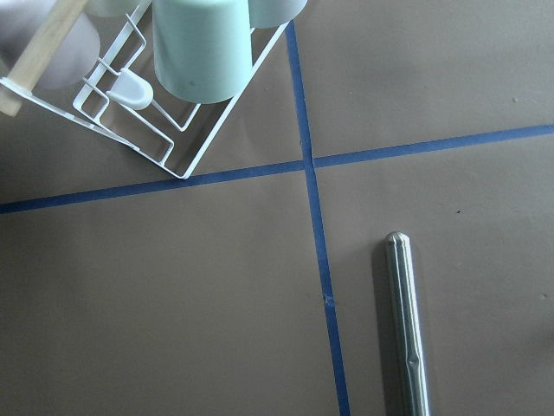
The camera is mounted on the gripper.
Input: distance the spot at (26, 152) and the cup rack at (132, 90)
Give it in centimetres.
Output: 23.0 centimetres
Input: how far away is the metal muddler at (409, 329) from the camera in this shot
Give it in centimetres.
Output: 37.2 centimetres
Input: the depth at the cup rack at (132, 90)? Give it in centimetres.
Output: 24.0 centimetres
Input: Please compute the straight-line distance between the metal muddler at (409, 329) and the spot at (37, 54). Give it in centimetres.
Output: 35.7 centimetres
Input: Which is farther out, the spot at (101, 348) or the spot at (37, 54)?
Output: The spot at (101, 348)
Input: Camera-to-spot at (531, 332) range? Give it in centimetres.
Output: 38.5 centimetres
